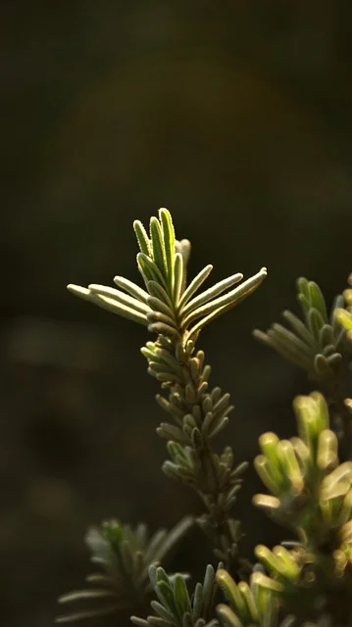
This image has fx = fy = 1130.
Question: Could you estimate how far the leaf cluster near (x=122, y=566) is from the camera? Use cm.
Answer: About 25.6 cm

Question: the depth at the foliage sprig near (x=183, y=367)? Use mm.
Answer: About 210 mm

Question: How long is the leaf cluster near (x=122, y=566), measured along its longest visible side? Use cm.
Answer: About 3.9 cm

